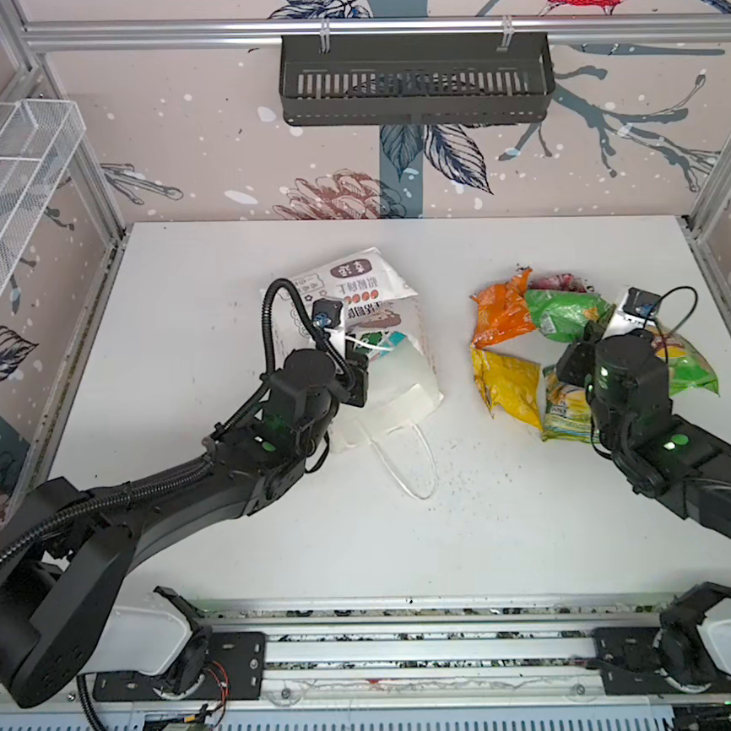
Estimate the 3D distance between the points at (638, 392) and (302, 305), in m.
0.360
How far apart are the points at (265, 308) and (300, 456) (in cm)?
16.8
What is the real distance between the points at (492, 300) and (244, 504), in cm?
58.4
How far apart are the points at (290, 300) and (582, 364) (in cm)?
35.8
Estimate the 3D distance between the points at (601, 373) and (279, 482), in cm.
34.9
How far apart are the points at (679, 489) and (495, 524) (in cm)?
34.0
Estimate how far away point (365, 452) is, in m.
0.913
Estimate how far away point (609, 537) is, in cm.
84.1
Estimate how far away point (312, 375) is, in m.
0.648
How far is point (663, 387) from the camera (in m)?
0.608
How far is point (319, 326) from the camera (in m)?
0.707
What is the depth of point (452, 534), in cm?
85.0
